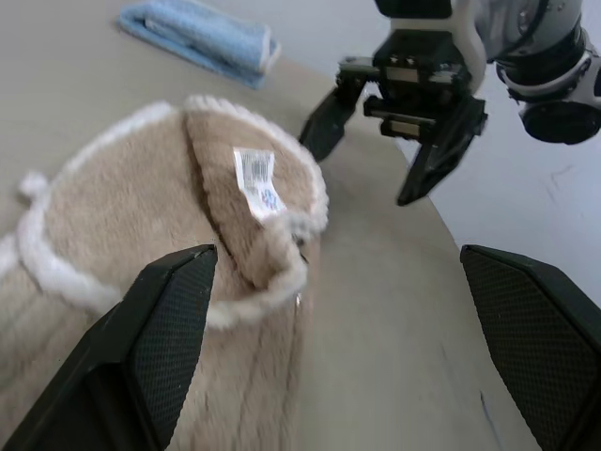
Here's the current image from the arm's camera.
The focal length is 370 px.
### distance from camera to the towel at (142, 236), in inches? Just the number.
6.1

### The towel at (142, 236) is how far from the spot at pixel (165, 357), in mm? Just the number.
99

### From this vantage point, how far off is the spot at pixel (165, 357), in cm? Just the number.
6.9

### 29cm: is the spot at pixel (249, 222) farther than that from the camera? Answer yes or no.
No.

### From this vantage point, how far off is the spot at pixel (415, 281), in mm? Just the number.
270

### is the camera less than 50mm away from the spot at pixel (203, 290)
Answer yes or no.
No.

